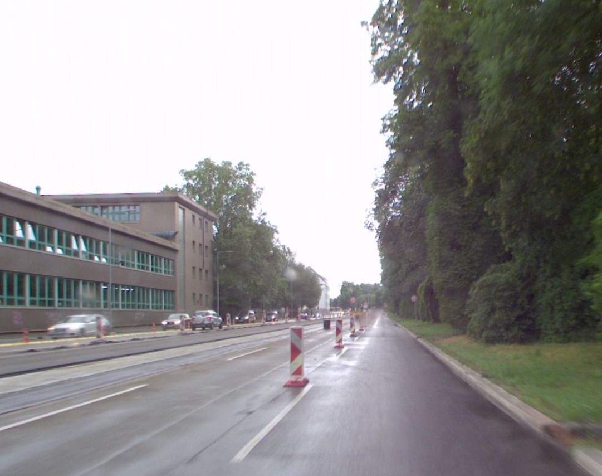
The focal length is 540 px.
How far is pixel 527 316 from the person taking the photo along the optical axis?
19016 mm

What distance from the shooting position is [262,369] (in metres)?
13.6

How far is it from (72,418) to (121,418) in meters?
0.69

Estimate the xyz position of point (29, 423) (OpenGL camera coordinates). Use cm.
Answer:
(-345, -240, -726)

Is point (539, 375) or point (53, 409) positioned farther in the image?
point (539, 375)

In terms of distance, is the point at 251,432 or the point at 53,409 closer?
the point at 251,432

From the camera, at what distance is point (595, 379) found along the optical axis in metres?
7.92

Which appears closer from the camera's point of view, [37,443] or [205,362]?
[37,443]

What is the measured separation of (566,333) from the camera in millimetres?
16821

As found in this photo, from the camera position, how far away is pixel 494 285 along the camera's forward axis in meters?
19.4

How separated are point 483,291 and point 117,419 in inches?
640

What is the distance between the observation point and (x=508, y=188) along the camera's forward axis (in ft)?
58.9

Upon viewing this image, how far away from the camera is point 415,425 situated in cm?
637

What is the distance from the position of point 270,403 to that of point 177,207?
221ft

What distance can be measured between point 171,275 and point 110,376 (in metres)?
59.6

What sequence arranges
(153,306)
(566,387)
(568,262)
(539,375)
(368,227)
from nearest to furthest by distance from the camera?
(566,387) < (539,375) < (568,262) < (368,227) < (153,306)

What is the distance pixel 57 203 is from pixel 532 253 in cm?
4066

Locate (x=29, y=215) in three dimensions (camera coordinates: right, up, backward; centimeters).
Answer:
(-1991, 125, -4413)

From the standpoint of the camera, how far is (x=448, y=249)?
82.6 feet

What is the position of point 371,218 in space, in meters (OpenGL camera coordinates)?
(6.30, 1.53, -46.56)

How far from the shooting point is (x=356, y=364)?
14697 millimetres

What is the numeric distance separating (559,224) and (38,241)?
39969 mm

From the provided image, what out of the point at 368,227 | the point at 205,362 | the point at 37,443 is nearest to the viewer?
the point at 37,443
